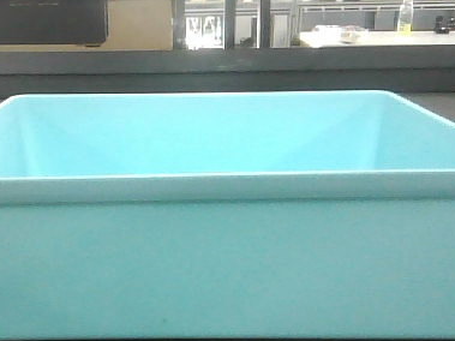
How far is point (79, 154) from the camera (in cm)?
52.2
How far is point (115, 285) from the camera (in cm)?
32.0
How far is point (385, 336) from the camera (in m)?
0.328
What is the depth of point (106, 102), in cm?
50.8
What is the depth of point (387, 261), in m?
0.309
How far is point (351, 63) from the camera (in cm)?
100.7
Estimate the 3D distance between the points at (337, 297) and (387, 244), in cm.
3.8
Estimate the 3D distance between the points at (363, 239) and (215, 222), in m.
0.076
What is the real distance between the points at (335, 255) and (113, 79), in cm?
82.4
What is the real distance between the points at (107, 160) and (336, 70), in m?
0.641
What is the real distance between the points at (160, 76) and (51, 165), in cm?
57.1
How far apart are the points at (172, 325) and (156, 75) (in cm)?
79.4
